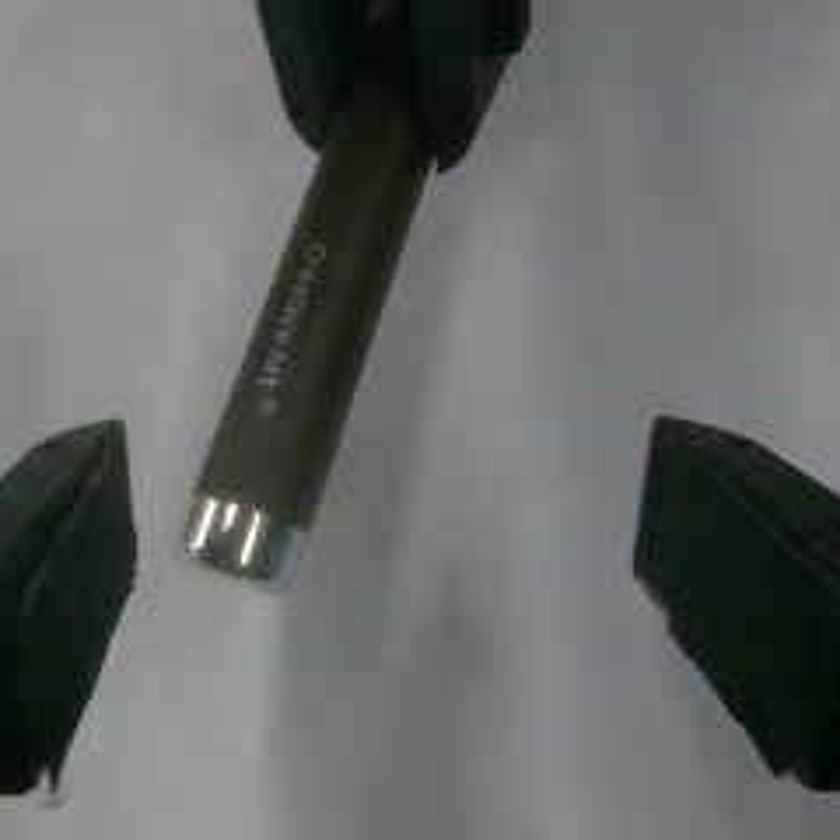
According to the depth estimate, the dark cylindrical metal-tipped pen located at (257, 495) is 11 cm from the camera.
